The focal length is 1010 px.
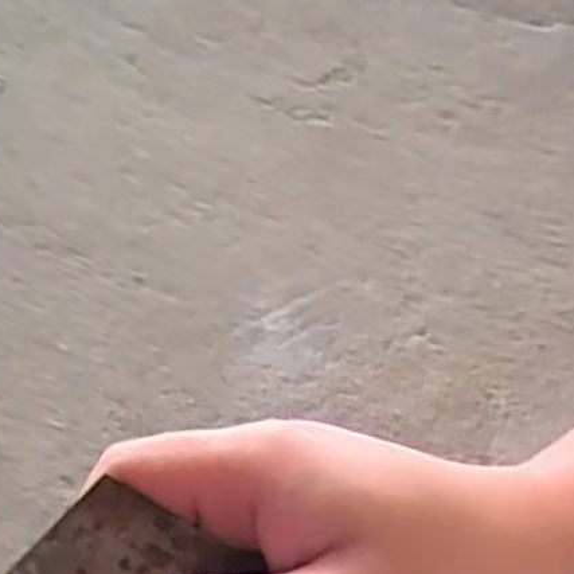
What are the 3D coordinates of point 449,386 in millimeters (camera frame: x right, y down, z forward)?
(146, 91, 932)

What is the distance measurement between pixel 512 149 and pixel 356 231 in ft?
0.823

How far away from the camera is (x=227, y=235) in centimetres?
102.9

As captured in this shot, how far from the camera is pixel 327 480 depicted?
24.6cm

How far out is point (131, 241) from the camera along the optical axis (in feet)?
3.257

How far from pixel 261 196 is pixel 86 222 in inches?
7.50

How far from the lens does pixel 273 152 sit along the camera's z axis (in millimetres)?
1129

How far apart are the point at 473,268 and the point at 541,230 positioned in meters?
0.108

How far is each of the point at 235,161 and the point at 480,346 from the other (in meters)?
0.332

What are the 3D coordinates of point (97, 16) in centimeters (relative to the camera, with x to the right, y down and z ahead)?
(-23.0, -32.3, 123.9)

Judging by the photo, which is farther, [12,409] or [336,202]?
[336,202]

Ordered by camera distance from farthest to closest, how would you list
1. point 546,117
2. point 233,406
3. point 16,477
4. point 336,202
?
point 546,117 > point 336,202 > point 233,406 > point 16,477

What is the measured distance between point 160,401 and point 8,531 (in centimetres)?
18.3

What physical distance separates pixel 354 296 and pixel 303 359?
3.78 inches

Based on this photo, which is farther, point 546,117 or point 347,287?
point 546,117

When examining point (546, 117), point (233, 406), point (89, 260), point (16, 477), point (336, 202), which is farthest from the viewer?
point (546, 117)

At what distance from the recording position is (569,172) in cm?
118.2

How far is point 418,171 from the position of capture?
1143 millimetres

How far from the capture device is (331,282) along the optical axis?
992 millimetres

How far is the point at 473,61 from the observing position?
1299mm

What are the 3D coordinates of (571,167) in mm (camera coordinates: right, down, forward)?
(313, -129, 1187)

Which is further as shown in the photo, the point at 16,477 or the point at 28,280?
the point at 28,280

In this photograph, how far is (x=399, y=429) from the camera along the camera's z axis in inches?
35.36
